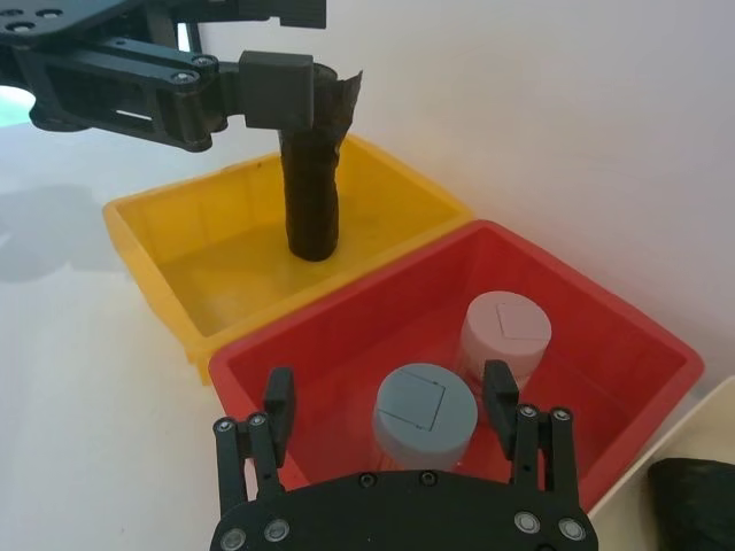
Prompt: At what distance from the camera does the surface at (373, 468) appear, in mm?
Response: Estimated at 275 mm.

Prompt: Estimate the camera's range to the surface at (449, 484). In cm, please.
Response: Close to 10.8 cm.

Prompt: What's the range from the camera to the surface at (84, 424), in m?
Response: It's 0.289 m away.

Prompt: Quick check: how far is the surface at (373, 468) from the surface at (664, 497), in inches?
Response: I'd say 6.7 in.

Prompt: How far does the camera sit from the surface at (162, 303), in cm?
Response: Roughly 27.9 cm from the viewpoint.

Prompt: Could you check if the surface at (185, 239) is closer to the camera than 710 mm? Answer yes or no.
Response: yes

